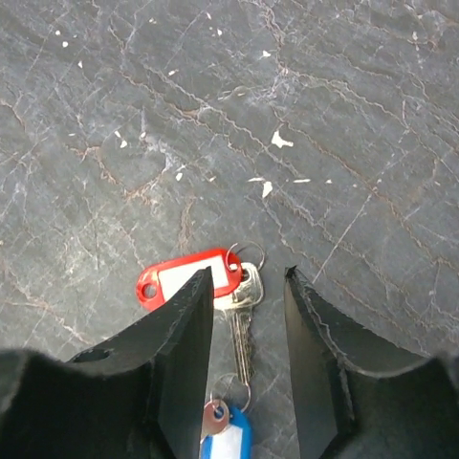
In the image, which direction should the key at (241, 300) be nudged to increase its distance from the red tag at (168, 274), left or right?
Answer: right
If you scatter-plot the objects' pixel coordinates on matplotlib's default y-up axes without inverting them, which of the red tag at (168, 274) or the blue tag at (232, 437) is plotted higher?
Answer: the blue tag
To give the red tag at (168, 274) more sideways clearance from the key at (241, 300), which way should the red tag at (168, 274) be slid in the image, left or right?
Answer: left
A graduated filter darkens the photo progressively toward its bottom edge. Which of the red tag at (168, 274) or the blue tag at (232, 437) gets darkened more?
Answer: the blue tag
